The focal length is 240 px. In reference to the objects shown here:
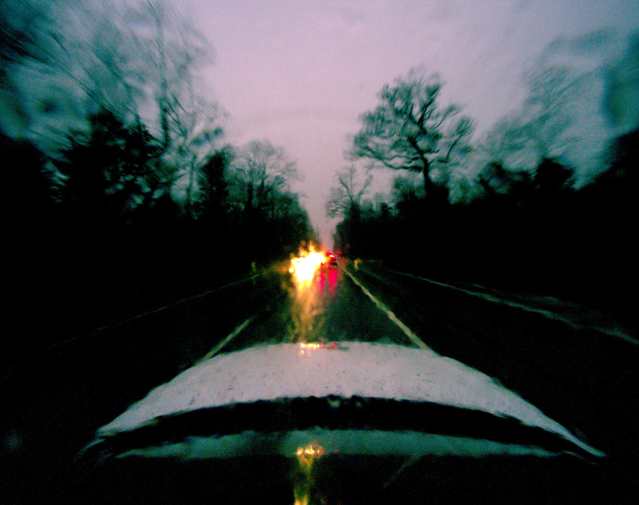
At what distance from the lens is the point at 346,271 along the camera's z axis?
1858 cm

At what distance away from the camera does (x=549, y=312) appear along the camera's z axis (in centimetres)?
615

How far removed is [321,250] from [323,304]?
643 inches

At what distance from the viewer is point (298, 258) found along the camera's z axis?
3968cm

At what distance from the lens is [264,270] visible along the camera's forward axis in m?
23.0

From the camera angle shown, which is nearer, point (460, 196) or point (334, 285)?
point (334, 285)

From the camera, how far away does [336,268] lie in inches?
909

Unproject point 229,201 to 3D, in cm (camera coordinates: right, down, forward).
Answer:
(-1230, -640, 3102)

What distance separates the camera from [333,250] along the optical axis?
76.2 ft

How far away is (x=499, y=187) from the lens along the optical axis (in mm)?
24190

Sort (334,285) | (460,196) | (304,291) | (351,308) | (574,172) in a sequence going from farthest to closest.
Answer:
(460,196) → (334,285) → (574,172) → (304,291) → (351,308)

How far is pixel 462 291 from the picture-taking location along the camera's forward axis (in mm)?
9449

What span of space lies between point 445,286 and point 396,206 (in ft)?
90.2

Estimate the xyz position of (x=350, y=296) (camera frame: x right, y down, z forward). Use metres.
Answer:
(0.91, 1.54, 8.28)

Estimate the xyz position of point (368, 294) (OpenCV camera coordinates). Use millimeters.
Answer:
(1630, 1540, 8648)

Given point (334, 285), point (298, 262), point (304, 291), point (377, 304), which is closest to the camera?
point (377, 304)

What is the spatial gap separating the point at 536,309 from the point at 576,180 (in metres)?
9.89

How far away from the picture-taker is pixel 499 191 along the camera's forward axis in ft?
80.1

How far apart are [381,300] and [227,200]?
2865cm

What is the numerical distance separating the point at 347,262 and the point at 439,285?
30.5 ft

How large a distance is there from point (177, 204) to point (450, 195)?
2728 cm

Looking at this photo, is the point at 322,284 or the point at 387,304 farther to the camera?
the point at 322,284
